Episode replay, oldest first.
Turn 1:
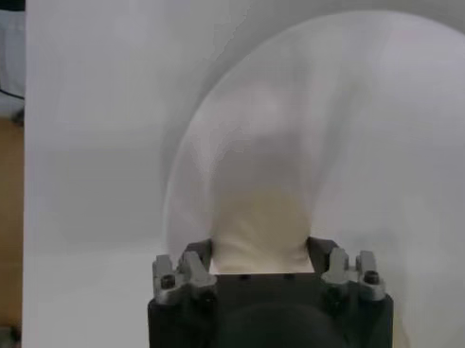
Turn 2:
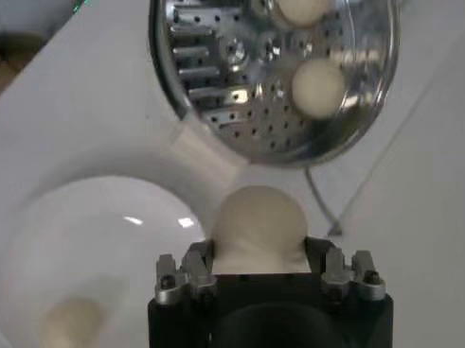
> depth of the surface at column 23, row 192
46 cm
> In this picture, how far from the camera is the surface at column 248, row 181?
58 cm
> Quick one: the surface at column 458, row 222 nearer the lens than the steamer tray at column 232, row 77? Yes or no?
no
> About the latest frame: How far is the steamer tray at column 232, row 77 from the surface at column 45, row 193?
32 cm
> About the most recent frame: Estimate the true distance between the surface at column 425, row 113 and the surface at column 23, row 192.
78 cm
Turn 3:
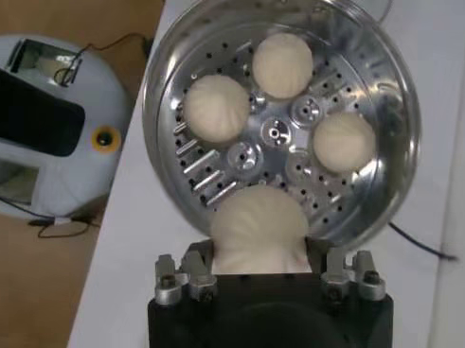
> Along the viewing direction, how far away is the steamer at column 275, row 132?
39 cm
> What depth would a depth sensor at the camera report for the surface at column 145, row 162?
52 cm
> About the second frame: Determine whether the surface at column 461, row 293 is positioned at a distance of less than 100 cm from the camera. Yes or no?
yes
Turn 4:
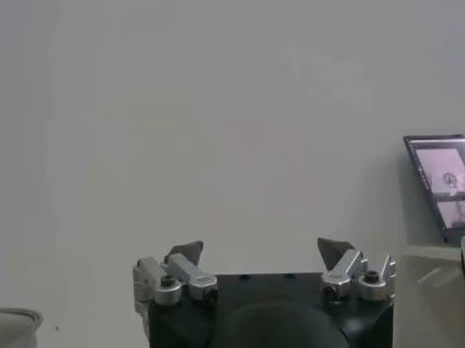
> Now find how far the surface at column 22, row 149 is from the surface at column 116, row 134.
18 cm
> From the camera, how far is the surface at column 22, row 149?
63 cm
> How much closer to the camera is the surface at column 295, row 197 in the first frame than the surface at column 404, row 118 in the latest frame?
47 cm
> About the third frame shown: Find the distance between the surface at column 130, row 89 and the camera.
129 cm
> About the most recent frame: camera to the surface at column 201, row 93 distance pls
67 cm
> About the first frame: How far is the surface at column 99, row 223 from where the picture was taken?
25 cm
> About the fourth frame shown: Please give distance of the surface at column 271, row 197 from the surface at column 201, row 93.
26 cm
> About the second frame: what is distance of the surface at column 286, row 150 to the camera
42 cm
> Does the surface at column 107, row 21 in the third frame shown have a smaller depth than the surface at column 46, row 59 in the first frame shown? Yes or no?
no
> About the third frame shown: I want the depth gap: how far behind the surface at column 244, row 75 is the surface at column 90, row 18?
91 cm
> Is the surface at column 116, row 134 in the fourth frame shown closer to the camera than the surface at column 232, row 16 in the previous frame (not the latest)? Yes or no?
no
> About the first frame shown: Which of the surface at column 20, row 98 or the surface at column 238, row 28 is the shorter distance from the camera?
the surface at column 238, row 28
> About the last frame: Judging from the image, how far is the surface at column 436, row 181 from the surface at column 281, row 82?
40 cm
